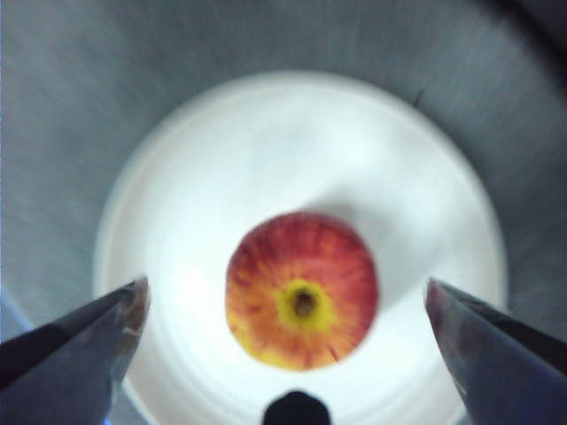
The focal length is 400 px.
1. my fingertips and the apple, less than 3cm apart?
Yes.
